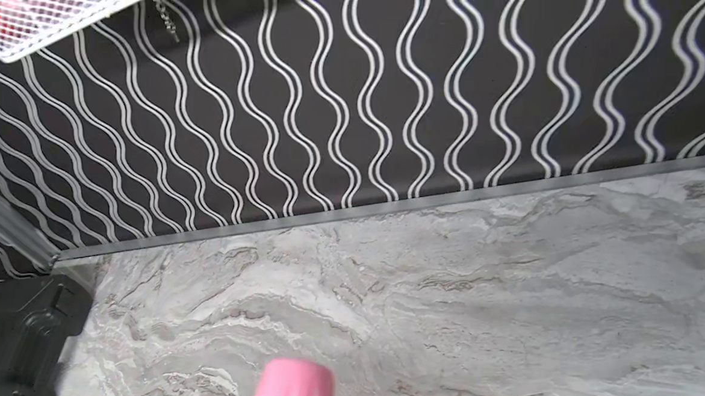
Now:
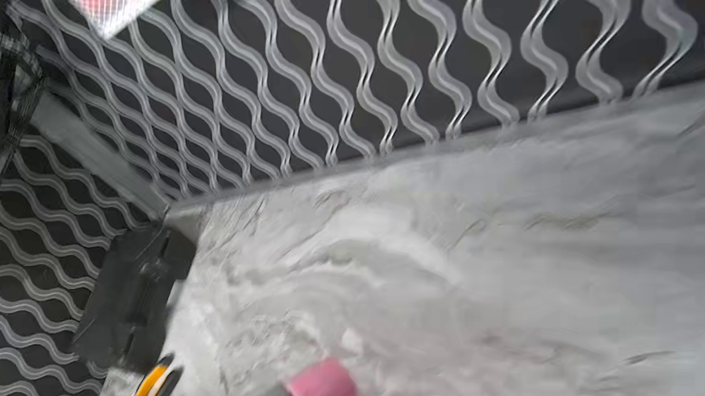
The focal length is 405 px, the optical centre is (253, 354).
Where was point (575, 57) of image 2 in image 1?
[445, 147]
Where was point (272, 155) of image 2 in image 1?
[176, 209]
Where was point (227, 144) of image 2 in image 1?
[128, 195]
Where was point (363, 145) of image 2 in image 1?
[268, 207]
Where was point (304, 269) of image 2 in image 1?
[217, 323]
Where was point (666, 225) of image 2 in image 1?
[525, 289]
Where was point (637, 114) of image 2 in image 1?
[489, 200]
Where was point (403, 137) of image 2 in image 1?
[303, 203]
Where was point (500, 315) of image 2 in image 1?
[408, 365]
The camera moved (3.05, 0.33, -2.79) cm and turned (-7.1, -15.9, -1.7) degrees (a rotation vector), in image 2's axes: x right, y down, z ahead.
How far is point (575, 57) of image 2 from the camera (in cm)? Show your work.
Match in image 1: (445, 147)
Lens distortion: small, but non-square pixels can throw off triangulation
Depth: about 37.2 cm
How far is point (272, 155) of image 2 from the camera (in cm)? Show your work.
Match in image 1: (176, 209)
Lens distortion: small, but non-square pixels can throw off triangulation
Depth: about 62.7 cm
